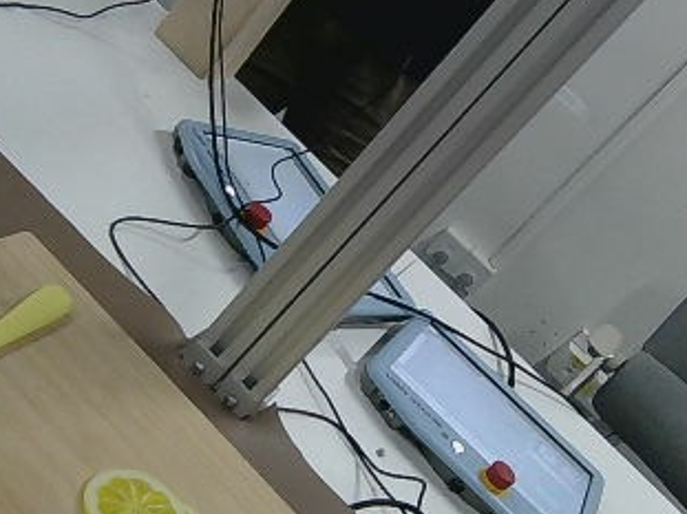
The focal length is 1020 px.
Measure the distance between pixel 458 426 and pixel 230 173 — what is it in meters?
0.376

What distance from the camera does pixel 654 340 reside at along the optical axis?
2.177m

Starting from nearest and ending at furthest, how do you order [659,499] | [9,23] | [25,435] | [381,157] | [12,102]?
[25,435], [381,157], [12,102], [9,23], [659,499]

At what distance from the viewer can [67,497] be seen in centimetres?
54.7

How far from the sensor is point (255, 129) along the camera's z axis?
134.7 centimetres

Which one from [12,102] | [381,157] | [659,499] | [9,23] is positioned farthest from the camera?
[659,499]

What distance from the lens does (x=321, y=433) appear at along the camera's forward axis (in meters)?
0.955

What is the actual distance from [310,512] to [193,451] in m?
0.099

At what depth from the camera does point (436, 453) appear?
1.019 m

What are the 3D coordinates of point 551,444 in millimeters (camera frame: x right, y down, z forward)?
(241, 218, 1184)

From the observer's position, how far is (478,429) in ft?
3.598

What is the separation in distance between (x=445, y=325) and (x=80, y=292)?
2.067 ft

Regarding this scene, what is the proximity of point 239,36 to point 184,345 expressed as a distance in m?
0.714

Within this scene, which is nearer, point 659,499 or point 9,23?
point 9,23

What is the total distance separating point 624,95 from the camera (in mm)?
2430

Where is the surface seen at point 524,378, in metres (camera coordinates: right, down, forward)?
(0.231, 0.155, 1.299)

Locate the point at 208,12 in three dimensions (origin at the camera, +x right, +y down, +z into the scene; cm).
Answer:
(-17.5, -31.9, 132.8)

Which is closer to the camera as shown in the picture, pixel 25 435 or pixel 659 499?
pixel 25 435

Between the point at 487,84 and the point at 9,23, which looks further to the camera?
the point at 9,23

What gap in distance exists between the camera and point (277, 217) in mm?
1145

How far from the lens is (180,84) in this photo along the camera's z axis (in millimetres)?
1308

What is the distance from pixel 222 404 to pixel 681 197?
1978 mm

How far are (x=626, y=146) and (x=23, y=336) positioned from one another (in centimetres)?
207.4
